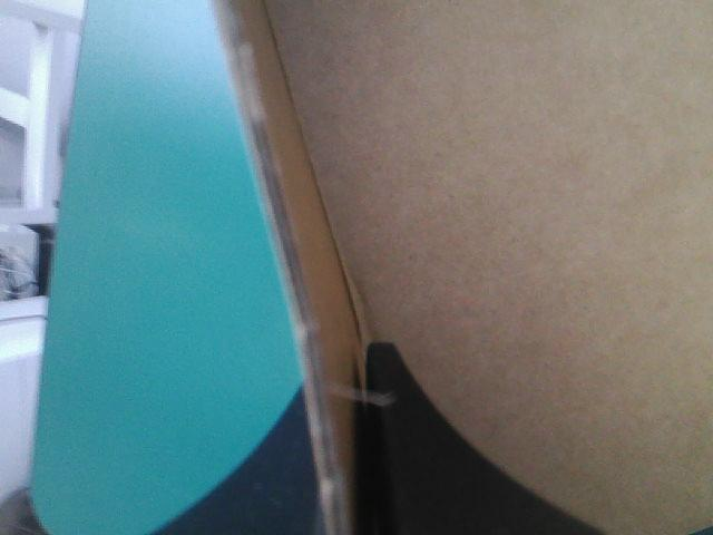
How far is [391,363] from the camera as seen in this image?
0.104 m

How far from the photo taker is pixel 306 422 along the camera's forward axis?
0.085 meters

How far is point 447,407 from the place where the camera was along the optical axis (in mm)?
165

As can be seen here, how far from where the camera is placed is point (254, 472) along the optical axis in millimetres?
73

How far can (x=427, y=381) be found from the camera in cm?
16.5

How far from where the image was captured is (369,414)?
0.097m

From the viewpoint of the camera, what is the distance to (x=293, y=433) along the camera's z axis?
0.271 feet
